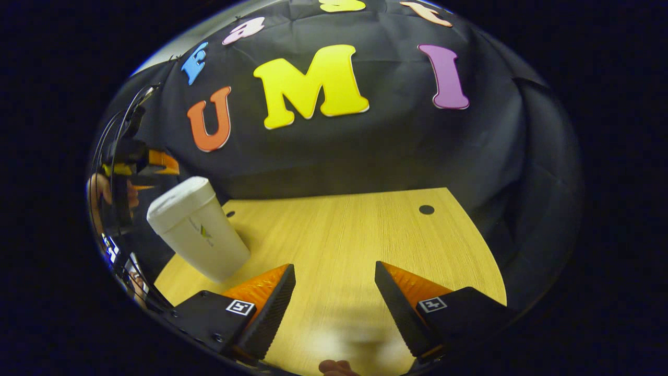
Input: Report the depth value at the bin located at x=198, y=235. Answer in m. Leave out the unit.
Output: 0.282
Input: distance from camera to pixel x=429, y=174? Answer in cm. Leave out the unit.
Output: 53.5
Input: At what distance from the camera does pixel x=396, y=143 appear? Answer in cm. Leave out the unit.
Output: 48.7
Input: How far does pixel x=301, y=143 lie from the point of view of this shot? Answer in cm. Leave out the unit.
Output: 53.5
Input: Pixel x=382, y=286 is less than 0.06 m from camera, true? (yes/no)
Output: no
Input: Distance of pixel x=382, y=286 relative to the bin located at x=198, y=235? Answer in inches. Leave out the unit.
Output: 15.6
